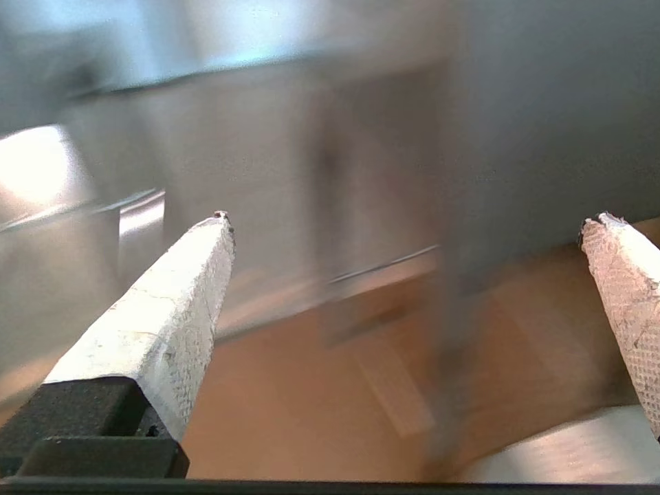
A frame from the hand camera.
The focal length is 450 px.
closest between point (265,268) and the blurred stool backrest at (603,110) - the blurred stool backrest at (603,110)
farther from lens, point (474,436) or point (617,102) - point (474,436)
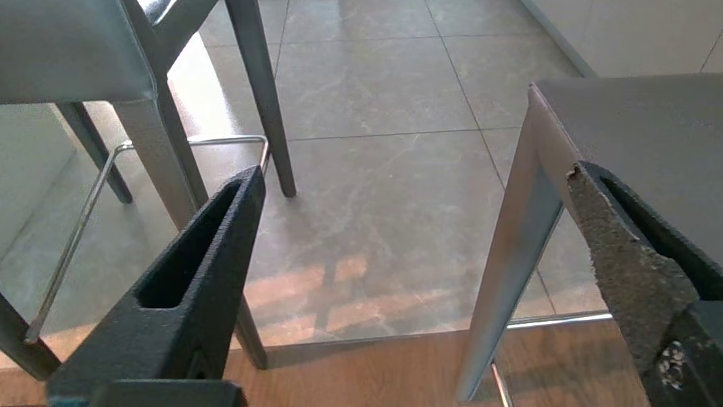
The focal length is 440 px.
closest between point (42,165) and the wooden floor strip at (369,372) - the wooden floor strip at (369,372)
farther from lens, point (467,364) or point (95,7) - point (467,364)
